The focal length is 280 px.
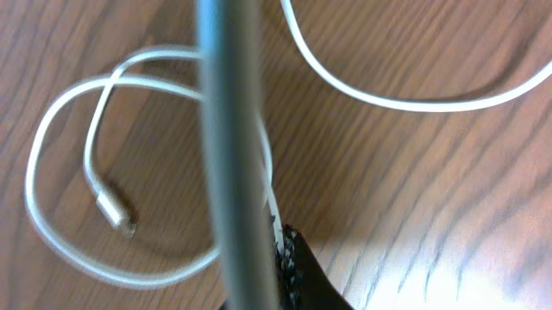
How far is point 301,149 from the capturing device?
12.4cm

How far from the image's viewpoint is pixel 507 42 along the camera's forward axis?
0.108 metres

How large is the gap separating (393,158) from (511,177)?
44 mm

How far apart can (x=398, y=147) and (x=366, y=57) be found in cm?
4.1

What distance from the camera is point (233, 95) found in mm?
130

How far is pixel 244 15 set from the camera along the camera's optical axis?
0.426 feet

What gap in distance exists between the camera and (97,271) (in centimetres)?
14.7

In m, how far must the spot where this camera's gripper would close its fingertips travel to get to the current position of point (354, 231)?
0.042

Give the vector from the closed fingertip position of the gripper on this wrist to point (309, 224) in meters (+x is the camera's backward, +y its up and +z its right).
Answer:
(-0.028, 0.004, 0.016)

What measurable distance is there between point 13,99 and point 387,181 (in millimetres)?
208

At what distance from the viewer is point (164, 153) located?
0.138 metres

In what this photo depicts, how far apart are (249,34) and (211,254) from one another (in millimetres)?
105

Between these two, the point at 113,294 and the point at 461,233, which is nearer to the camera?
the point at 461,233

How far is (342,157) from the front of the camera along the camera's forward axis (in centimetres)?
12.0

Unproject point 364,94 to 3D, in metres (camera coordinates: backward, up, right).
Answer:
(-0.118, 0.025, 0.038)

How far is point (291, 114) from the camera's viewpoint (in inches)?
4.92

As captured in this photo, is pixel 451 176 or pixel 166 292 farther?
pixel 166 292

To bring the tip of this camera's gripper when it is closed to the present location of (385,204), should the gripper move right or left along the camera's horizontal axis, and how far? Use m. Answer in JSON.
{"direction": "right", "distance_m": 0.047}

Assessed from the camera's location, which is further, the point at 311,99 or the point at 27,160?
the point at 27,160

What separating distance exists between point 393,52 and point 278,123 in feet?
0.187

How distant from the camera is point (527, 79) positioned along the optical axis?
0.106 metres

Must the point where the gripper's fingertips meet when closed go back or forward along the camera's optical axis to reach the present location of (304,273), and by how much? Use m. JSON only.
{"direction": "back", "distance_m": 0.026}

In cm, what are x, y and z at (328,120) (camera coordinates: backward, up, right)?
(-12.1, 1.5, 2.4)

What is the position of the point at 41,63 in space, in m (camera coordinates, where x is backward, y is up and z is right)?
(-0.156, 0.051, -0.131)

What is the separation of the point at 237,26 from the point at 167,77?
4.2 cm
